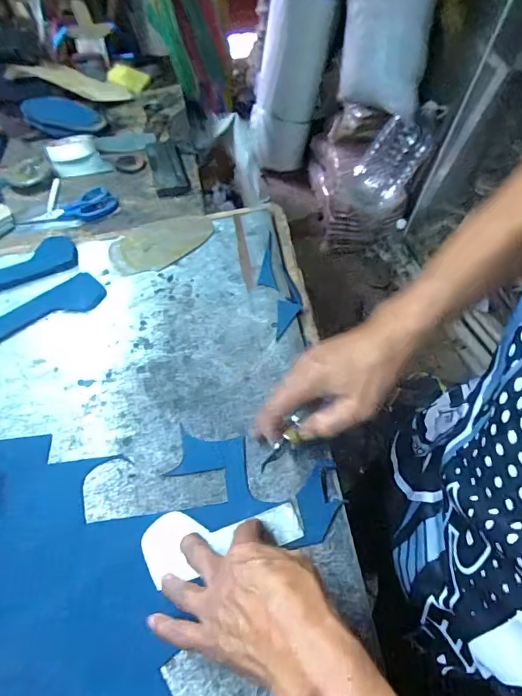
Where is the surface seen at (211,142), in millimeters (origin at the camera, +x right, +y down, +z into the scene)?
(-121, -502, 1108)

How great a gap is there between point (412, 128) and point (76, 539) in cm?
174.5

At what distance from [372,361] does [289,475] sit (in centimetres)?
14.1

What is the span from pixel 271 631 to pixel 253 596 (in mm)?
25

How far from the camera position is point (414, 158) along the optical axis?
1707mm

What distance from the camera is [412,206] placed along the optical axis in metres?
1.770

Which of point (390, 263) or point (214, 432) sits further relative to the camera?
point (390, 263)

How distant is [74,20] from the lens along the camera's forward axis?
3.446 ft

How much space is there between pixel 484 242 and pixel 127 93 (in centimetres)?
91.9

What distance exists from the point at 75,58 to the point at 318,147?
1.288 meters

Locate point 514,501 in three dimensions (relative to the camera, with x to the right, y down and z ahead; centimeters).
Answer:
(15.0, 9.1, 26.9)

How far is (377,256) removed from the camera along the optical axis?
1820 mm

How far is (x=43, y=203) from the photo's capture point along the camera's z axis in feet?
2.425

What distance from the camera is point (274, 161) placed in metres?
2.193

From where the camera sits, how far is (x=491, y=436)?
0.293 meters

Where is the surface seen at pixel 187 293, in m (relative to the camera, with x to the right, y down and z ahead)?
(-0.092, -0.068, 0.571)

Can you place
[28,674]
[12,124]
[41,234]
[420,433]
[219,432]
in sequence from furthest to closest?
[12,124]
[41,234]
[420,433]
[219,432]
[28,674]

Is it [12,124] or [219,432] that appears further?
[12,124]

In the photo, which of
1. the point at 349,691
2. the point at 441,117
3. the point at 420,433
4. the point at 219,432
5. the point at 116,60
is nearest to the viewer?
the point at 349,691

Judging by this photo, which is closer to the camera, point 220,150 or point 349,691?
point 349,691

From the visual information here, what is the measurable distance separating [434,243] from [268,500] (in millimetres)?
1656

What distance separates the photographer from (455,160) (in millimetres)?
1675

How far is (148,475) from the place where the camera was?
437 millimetres
